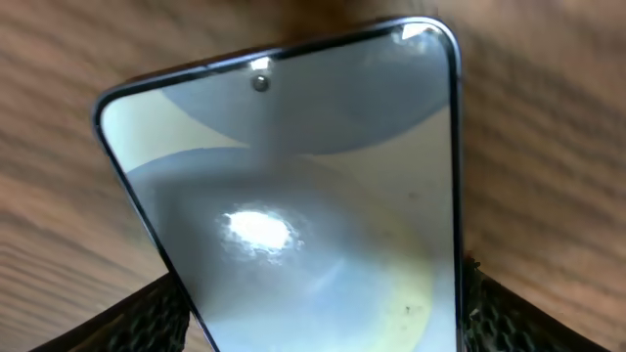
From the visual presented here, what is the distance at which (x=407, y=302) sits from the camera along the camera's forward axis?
87 millimetres

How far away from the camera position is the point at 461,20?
0.065m

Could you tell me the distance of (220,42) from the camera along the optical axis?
6.6 centimetres

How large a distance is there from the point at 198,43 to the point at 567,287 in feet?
0.409

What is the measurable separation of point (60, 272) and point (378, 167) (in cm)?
9.8

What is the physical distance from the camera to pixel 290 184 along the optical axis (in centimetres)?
7.3

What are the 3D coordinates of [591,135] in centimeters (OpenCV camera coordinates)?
(6.7, -1.0, 7.6)

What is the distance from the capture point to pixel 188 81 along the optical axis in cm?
6.5

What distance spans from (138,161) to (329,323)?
6.6 centimetres

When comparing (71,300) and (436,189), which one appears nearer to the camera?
(436,189)

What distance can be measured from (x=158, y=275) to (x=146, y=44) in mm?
65

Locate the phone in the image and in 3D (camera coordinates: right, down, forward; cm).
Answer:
[292, 196], at (-0.5, 0.5, 7.4)

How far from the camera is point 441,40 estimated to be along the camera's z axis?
61 mm

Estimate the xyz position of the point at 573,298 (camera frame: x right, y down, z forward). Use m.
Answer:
(0.082, 0.039, 0.100)

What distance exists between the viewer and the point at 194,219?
0.255 ft

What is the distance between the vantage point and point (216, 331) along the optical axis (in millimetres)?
94

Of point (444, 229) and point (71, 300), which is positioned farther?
point (71, 300)
